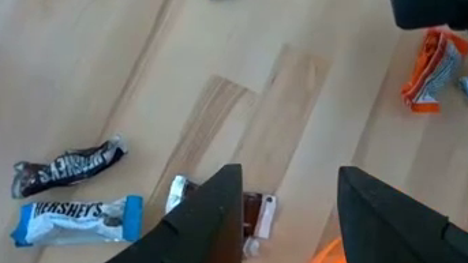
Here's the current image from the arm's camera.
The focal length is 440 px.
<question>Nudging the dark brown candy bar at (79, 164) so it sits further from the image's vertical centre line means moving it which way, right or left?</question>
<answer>left</answer>
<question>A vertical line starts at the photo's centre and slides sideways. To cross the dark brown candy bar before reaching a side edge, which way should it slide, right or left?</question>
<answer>left</answer>
